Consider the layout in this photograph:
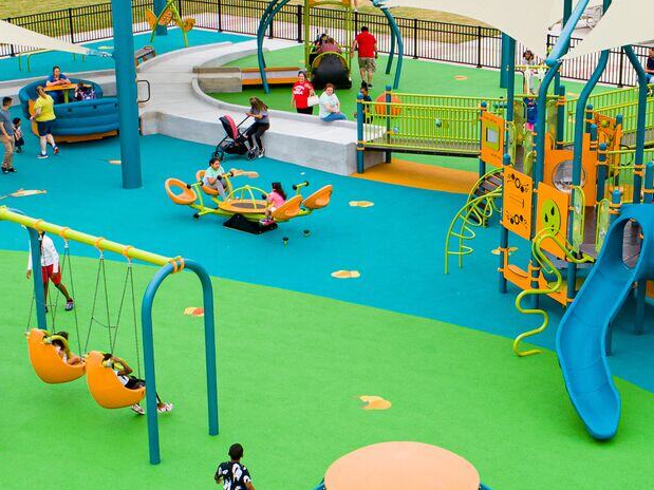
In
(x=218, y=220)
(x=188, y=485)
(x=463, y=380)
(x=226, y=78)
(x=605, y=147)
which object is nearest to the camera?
(x=188, y=485)

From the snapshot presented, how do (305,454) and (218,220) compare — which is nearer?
(305,454)

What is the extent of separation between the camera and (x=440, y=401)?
15.7 meters

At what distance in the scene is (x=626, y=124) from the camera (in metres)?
25.2

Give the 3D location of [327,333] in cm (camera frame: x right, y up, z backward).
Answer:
(1, -117, -1785)

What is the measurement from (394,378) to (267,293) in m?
3.68

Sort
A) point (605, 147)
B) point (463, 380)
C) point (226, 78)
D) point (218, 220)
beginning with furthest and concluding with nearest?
point (226, 78) > point (218, 220) > point (605, 147) > point (463, 380)

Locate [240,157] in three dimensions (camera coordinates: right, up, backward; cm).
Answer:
(-172, 173, -2719)

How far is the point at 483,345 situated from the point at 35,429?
19.0 feet

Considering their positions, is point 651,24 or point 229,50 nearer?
point 651,24

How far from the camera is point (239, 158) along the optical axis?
89.0 ft

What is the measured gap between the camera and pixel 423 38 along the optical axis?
39547 mm

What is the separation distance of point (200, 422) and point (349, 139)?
39.4 ft

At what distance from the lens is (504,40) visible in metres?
22.7

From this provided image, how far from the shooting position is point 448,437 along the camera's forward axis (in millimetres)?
14684

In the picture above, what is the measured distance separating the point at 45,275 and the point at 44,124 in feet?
34.2

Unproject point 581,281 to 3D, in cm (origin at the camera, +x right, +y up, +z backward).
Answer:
(347, -50, -1837)

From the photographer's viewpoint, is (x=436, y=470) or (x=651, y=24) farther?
(x=651, y=24)

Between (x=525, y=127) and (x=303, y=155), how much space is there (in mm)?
6579

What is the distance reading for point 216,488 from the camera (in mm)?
13678

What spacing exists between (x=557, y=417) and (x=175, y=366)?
4719 millimetres

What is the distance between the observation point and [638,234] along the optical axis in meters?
17.1

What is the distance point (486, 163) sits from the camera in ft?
70.3
